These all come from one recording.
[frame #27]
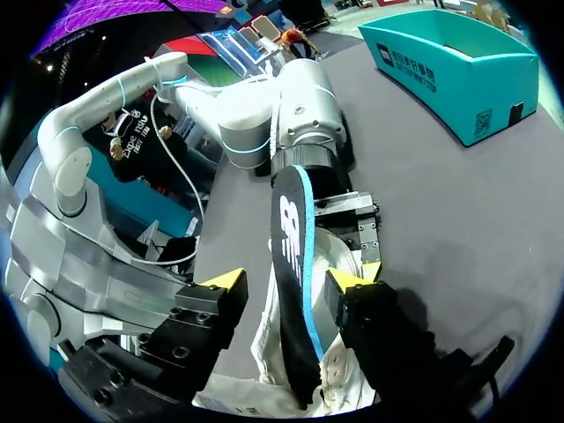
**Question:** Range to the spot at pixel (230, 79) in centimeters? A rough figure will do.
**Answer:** 464cm

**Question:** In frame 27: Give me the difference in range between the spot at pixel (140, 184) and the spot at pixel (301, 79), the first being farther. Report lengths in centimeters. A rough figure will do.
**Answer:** 166cm

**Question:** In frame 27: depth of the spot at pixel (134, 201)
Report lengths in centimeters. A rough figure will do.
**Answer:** 175cm

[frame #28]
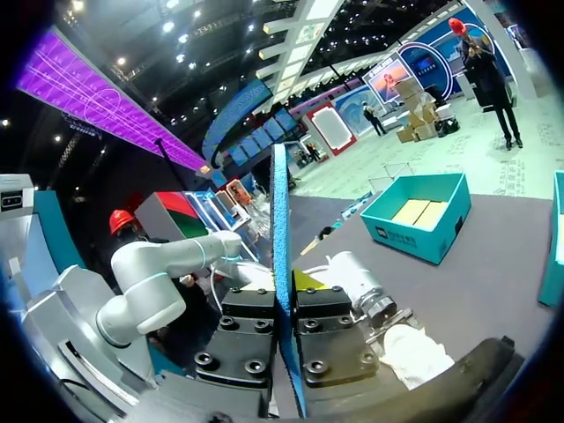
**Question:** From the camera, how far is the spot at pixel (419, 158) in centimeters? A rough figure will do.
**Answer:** 280cm

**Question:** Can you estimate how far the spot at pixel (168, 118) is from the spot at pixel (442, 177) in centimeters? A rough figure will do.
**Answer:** 829cm

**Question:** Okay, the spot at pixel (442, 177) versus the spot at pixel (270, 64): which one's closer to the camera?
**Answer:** the spot at pixel (442, 177)

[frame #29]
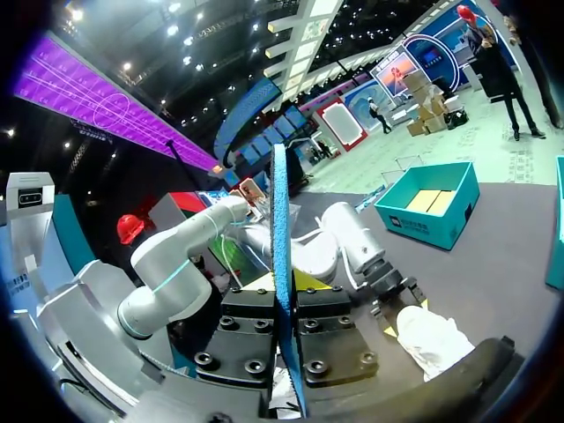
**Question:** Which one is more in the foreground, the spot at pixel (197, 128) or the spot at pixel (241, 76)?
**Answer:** the spot at pixel (241, 76)

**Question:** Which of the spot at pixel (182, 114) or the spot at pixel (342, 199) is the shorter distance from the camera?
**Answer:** the spot at pixel (342, 199)

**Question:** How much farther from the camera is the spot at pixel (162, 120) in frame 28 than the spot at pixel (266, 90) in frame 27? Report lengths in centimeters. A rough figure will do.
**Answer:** 552cm

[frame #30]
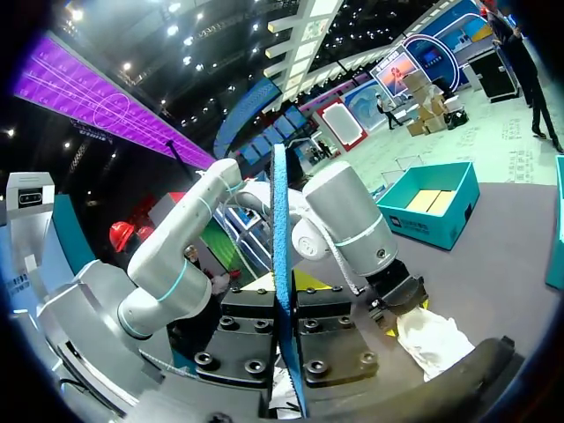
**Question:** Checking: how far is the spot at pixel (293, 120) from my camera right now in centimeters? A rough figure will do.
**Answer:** 779cm

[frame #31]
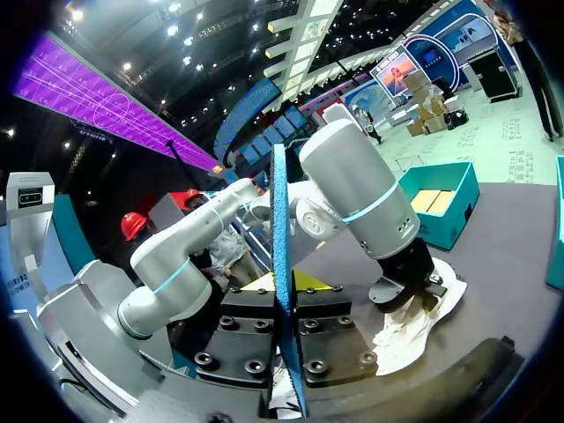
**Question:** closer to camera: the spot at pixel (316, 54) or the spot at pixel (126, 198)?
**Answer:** the spot at pixel (126, 198)

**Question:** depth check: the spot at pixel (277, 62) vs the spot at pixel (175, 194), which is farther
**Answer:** the spot at pixel (277, 62)

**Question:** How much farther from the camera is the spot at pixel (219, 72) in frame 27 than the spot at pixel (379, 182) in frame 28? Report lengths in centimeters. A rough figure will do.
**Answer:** 254cm

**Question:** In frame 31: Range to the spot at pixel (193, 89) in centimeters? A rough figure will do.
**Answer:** 528cm

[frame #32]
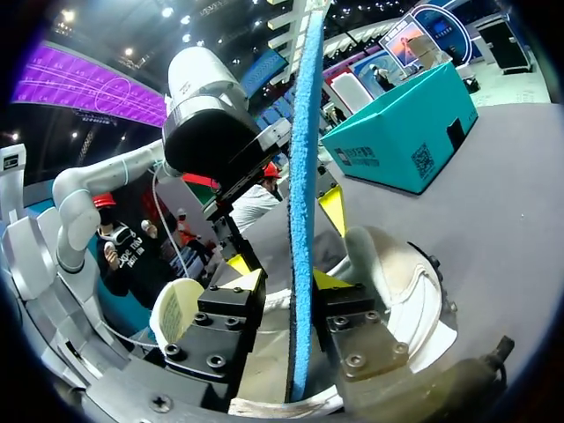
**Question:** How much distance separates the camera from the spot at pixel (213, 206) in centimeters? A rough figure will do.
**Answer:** 19cm

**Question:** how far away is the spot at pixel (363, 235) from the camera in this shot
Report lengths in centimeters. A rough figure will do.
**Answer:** 10cm

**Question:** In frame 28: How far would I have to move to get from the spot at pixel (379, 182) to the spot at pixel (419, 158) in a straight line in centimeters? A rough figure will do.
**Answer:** 190cm

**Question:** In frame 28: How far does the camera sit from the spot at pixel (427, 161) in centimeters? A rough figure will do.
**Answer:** 253cm

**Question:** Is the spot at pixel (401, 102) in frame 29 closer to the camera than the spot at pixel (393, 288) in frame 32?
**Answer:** no

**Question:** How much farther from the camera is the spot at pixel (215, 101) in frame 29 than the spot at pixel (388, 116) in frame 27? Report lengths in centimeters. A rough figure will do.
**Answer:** 628cm

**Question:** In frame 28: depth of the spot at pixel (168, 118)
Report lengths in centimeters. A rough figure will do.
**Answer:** 593cm

